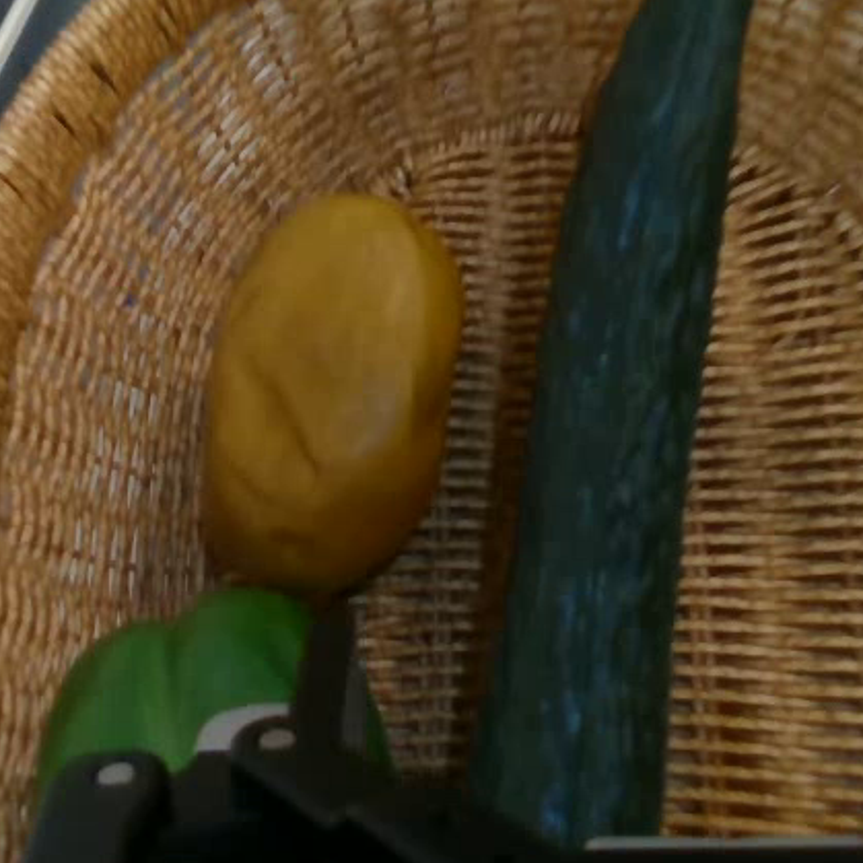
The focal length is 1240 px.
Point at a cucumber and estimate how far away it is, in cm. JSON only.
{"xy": [623, 388], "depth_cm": 24.4}
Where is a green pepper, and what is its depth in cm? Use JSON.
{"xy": [180, 684], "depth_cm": 23.4}
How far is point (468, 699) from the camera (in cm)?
28.1
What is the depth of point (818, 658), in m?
0.27
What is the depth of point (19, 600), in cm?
26.8
